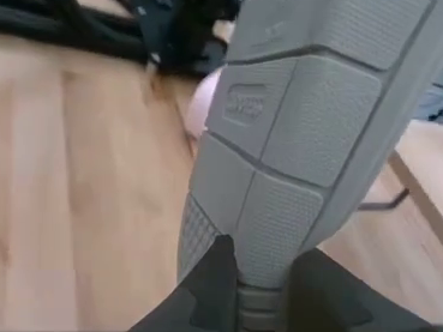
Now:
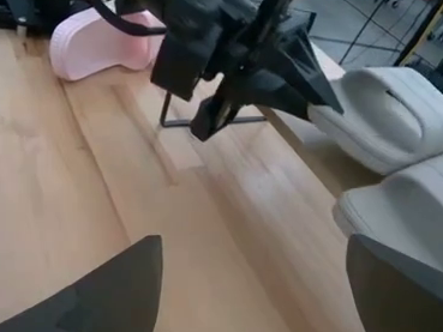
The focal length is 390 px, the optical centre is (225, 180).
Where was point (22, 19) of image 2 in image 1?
[155, 56]
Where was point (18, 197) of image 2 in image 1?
[145, 301]
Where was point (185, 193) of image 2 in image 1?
hidden
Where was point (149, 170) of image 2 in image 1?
hidden
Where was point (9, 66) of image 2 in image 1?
[136, 112]
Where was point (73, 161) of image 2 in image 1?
hidden
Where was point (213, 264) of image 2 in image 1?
out of view
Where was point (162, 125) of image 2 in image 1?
hidden
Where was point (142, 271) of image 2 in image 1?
on the gripper
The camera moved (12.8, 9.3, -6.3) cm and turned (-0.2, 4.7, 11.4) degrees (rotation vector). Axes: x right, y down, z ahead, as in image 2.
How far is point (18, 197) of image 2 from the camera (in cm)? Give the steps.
Match in image 1: (145, 301)
Lens distortion: small
With the camera's turn undone = (145, 301) rotated by (0.2, -4.7, -11.4) degrees = (137, 319)
Parallax in y = 319 - 197 = 122 px
Pixels from centre = 319 - 180 = 139 px
Depth = (focal length × move down - pixels from centre × move ahead) / parallax = (390 × 9.3 - 139 × (-6.3)) / 122 = (3627 - (-875.7)) / 122 = 4502.7 / 122 = 36.9 cm
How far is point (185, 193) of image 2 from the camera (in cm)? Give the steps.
Match in image 1: hidden, so can't triangulate
Estimated depth ≈ 45.6 cm
